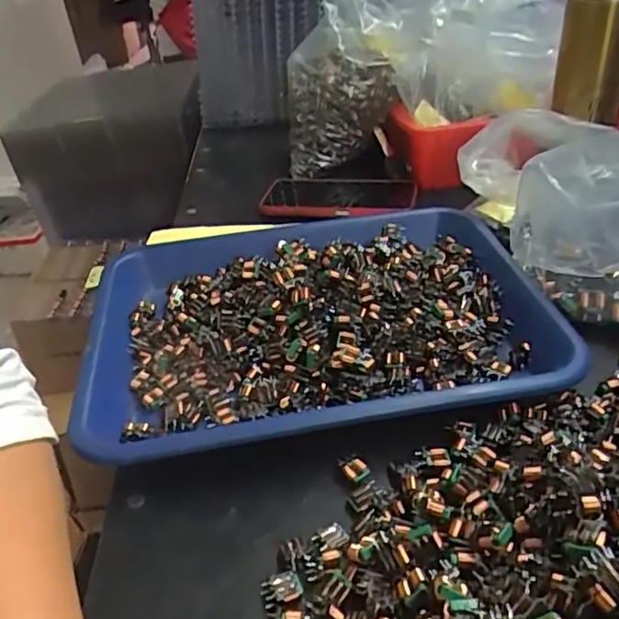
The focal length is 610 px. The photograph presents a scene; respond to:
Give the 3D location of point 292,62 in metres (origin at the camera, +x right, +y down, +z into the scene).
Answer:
(-0.021, -0.300, 0.737)

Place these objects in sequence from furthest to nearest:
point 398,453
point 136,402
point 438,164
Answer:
1. point 438,164
2. point 136,402
3. point 398,453

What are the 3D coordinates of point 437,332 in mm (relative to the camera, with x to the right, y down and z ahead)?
(92, 17, 433)

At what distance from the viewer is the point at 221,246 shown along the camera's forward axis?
0.558 m

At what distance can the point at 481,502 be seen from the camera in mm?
308

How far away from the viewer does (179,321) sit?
1.577ft

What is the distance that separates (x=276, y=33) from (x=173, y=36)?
105.9 cm

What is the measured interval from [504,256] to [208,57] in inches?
24.03

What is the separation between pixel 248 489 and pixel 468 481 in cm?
13.0

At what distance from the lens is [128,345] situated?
46.9 centimetres

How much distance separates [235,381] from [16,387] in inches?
6.27

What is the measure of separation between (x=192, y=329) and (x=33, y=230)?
161.8 centimetres

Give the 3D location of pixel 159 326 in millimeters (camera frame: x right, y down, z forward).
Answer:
(-119, 14, 481)

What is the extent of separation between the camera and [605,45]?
1.750 ft

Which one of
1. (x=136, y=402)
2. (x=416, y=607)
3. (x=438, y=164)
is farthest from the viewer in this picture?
(x=438, y=164)

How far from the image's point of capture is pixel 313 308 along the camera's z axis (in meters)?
0.438

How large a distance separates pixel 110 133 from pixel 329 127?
46.3 cm

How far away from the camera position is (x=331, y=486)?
0.365 m

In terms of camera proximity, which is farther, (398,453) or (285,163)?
(285,163)

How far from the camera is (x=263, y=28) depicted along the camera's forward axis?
847 mm

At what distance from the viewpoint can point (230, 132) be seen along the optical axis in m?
0.938

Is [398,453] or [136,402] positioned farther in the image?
[136,402]

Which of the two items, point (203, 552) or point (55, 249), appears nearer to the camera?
point (203, 552)
